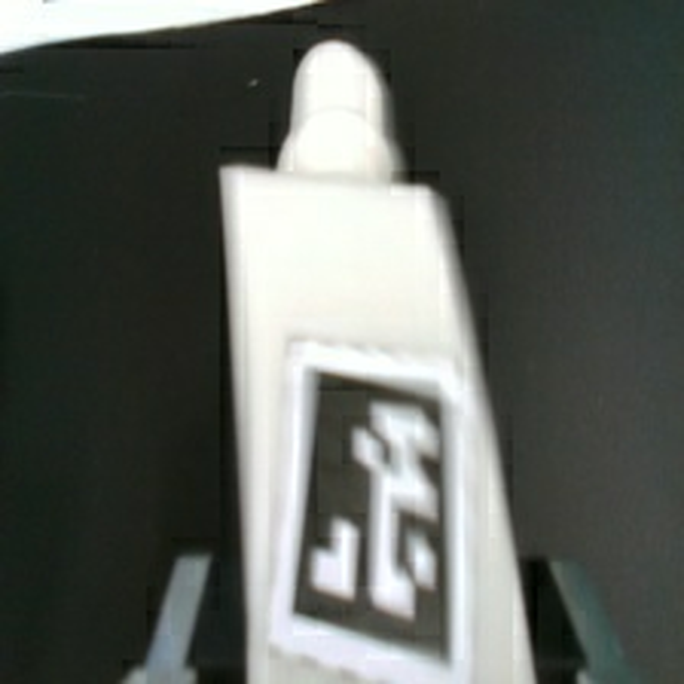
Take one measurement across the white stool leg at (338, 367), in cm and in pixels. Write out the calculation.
True size: about 3.6 cm
Edge pixels: (233, 373), (477, 360)
Size in the image = sqrt((477 - 233)^2 + (373 - 360)^2) = 244 px
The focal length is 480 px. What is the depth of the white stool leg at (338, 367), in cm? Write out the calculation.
Depth = focal length * true size / size in the image = 480 * 3.6 / 244 = 7.1 cm
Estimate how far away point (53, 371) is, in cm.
10.8
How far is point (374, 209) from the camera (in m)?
0.079
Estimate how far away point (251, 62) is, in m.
0.139
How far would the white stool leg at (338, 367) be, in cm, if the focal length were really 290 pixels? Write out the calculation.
Depth = focal length * true size / size in the image = 290 * 3.6 / 244 = 4.3 cm
